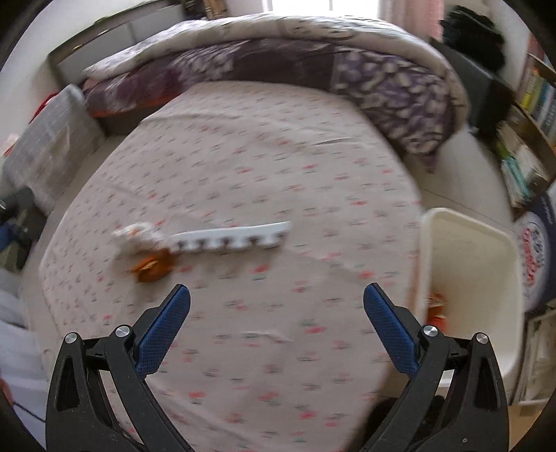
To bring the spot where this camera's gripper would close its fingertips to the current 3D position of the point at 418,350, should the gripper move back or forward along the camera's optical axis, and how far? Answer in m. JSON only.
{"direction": "back", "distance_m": 0.073}

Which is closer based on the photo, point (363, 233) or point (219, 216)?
point (363, 233)

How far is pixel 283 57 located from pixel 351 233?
44.1 centimetres

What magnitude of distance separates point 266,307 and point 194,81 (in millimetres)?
636

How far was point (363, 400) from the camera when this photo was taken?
138 millimetres

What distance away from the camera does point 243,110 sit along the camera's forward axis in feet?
1.175

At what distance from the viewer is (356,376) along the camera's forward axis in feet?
0.502

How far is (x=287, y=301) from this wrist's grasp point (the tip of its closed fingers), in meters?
0.079

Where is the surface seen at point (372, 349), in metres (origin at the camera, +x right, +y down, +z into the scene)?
(0.088, 0.114, 0.164)

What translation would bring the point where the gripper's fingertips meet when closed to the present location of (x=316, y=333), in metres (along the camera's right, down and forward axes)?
(0.034, 0.062, 0.052)

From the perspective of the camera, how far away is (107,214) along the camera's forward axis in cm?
28.0

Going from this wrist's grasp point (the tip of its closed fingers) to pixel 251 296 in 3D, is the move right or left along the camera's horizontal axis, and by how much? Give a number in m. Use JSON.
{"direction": "left", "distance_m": 0.028}

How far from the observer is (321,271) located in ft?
0.687

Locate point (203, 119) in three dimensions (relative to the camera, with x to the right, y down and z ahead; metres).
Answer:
(-0.144, -0.209, 0.359)

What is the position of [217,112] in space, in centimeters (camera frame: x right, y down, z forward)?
(-12.0, -22.5, 36.4)

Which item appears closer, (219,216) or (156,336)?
(156,336)

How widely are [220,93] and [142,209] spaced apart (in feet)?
1.095

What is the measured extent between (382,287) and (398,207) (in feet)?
0.339

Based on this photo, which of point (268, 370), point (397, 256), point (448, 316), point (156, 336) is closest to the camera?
point (156, 336)

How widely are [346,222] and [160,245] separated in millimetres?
216

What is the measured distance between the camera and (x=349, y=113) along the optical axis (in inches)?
13.70

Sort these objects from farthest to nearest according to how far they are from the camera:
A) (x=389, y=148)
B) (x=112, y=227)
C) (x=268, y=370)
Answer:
1. (x=389, y=148)
2. (x=112, y=227)
3. (x=268, y=370)

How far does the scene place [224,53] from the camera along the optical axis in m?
0.429

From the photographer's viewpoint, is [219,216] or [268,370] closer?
[268,370]

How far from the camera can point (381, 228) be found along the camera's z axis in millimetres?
223

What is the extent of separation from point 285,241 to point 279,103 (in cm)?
28.9

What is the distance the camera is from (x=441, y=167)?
1.991ft
